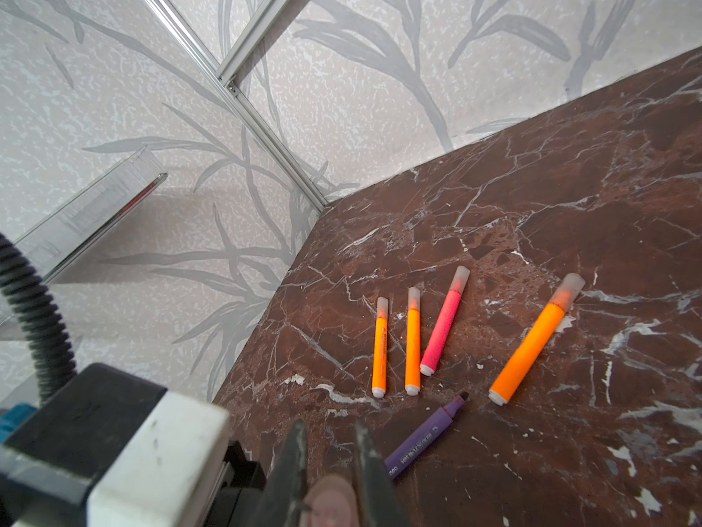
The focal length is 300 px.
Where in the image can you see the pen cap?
[330,502]

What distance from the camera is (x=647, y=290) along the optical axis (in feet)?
0.87

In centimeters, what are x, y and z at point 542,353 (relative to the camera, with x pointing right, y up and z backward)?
(16.8, -7.5, -27.8)

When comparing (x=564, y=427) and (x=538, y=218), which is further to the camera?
(x=538, y=218)

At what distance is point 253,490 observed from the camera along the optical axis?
13.0 cm

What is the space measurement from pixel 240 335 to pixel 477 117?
656 mm

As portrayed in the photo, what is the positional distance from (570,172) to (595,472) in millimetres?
313

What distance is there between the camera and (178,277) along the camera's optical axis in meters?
0.60

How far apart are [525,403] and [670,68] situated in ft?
1.43

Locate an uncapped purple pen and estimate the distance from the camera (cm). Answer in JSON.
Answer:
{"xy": [425, 438], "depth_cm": 27.7}

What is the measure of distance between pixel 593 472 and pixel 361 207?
0.56m

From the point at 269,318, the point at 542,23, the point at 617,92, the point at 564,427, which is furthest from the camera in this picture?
the point at 269,318

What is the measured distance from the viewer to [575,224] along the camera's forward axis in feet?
1.12

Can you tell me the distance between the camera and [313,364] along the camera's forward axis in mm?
450

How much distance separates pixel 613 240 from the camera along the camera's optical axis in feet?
1.00

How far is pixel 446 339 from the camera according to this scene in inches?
13.31

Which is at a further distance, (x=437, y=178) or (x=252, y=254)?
(x=252, y=254)

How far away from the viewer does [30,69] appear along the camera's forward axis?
462mm

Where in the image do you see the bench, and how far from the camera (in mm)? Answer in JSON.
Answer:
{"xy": [599, 182], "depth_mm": 357}

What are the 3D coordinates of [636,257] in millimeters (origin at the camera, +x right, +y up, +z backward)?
(250, 5, -285)
